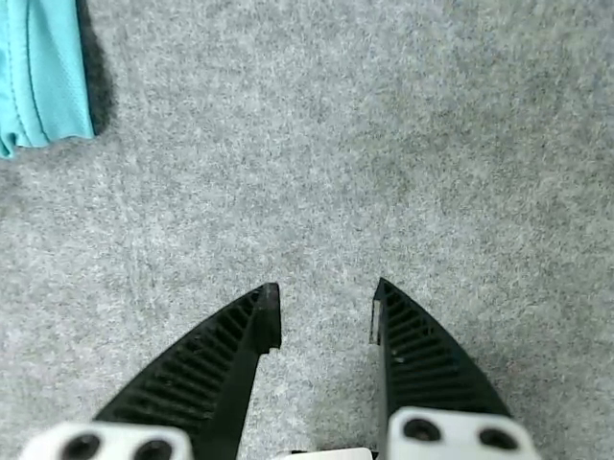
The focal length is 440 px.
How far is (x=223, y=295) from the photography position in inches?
8.15

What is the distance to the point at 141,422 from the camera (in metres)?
0.08

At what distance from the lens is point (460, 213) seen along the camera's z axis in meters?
0.19

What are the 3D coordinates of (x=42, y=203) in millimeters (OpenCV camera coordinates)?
(-118, -10, 204)

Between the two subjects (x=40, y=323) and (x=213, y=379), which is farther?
(x=40, y=323)

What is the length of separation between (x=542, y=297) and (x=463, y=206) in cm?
5.6

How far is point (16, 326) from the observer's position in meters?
0.22

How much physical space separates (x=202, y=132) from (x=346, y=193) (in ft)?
0.23

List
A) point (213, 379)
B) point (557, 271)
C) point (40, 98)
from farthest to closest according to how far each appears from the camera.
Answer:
point (557, 271) > point (40, 98) > point (213, 379)

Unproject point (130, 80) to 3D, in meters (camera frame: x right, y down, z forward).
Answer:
(-0.072, -0.063, 0.191)

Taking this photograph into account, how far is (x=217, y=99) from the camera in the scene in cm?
19.1

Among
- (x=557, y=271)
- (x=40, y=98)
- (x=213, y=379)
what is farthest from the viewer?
(x=557, y=271)

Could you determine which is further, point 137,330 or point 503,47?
point 137,330

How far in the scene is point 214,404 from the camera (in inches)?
3.36

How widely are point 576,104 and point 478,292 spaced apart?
0.09 metres

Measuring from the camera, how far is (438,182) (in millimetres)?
192

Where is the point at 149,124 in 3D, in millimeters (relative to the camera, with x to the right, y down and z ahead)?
(-66, -45, 194)

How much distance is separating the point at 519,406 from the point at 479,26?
174 mm

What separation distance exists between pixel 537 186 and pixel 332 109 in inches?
3.75

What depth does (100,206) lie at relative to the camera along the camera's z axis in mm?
203

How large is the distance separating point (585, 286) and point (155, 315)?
0.20 meters

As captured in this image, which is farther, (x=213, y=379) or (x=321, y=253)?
(x=321, y=253)

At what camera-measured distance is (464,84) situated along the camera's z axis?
0.18 metres
